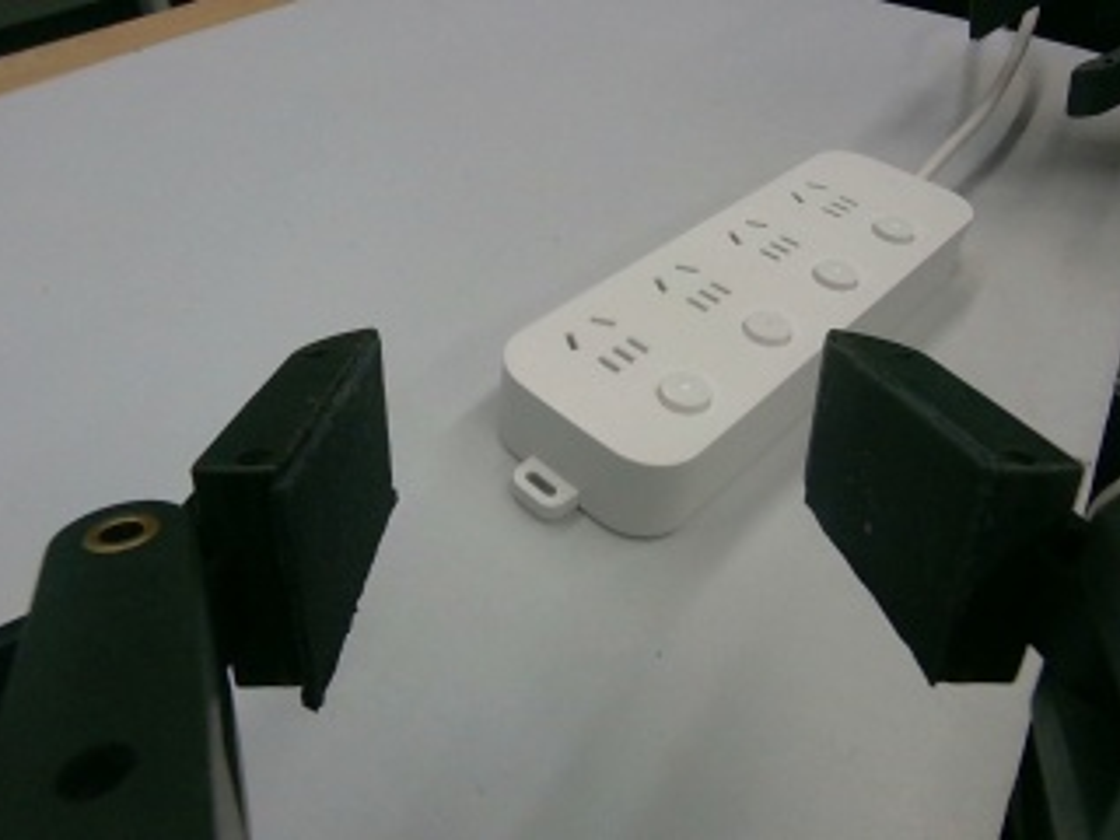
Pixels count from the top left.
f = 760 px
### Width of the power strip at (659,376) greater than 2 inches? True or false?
True

